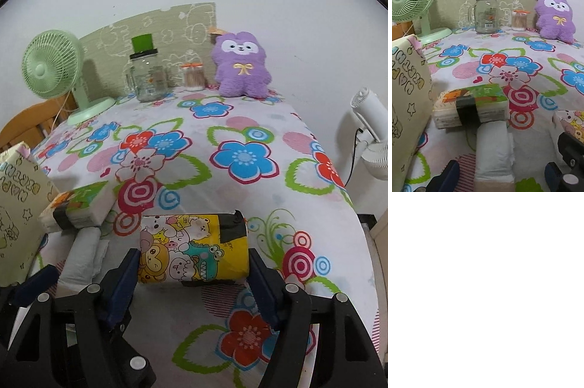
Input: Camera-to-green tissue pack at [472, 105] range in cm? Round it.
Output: 13
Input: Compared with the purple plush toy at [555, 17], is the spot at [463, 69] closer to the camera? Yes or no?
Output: yes
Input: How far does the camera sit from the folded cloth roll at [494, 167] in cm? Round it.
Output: 10
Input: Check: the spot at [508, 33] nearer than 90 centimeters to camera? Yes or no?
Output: yes
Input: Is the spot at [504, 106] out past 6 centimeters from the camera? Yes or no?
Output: yes
